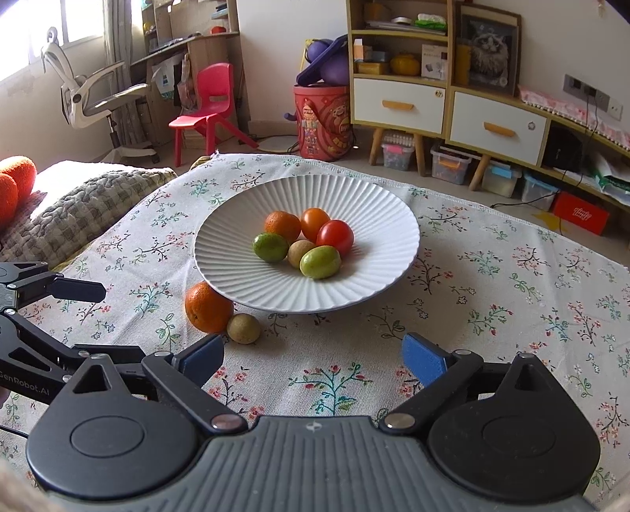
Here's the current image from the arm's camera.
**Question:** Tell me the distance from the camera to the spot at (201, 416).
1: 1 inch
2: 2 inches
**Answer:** 2

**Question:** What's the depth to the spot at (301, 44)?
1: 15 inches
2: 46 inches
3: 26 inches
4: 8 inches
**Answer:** 2

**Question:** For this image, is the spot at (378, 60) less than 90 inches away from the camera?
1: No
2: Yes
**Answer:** 2

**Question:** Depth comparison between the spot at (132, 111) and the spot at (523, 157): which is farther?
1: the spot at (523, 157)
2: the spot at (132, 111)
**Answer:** 2

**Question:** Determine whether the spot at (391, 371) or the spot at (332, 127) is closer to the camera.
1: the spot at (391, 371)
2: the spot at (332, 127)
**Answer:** 1

